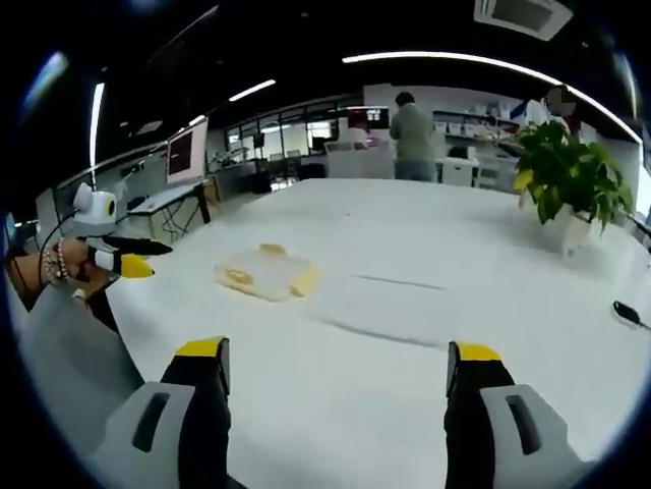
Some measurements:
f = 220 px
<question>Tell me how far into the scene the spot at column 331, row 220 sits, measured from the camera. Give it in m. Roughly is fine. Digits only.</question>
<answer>0.58</answer>
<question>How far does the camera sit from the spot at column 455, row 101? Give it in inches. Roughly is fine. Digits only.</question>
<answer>150</answer>
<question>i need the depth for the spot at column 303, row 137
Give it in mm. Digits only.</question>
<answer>5150</answer>
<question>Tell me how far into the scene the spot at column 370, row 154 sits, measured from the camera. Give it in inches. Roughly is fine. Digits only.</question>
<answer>54</answer>
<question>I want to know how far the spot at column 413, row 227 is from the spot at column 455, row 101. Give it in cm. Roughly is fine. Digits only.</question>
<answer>567</answer>
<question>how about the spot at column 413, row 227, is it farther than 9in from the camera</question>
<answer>Yes</answer>
